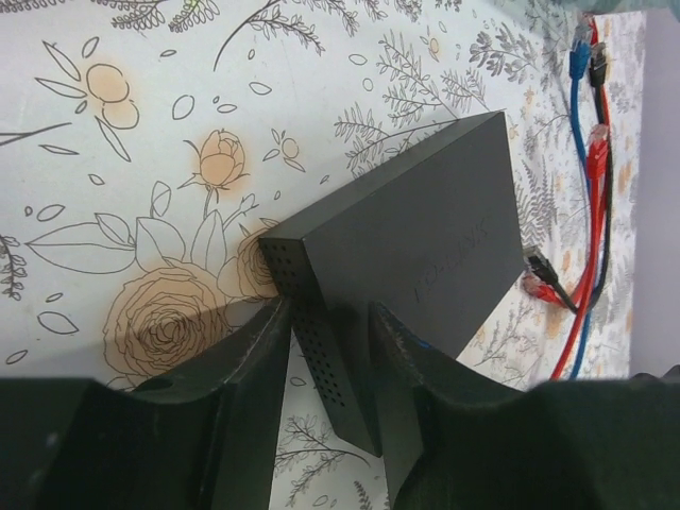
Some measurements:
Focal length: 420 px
Farther one, the spot at pixel <516, 153> or the spot at pixel <88, 173>? Tell me briefly. The spot at pixel <516, 153>.
Estimate the distance between the camera and the spot at pixel <34, 235>. A rough figure will do. Answer in a sentence. I'd say 102 millimeters.
I'd like the distance from the camera to the spot at pixel <200, 197>. A rough figure will do. Answer in a sentence. It's roughly 133 millimeters from the lens.
Is the spot at pixel <519, 66> further away from the camera than the spot at pixel <368, 209>? (Y/N) Y.
From where this photo was taken, how far away is the spot at pixel <33, 395>? A rough figure will do. Tell me briefly. Roughly 33 millimeters from the viewpoint.
Checking: how far is the spot at pixel <516, 153> from the spot at pixel <519, 66>? A rough figure will do. Tell me briefly. Around 61 millimeters, point to point.
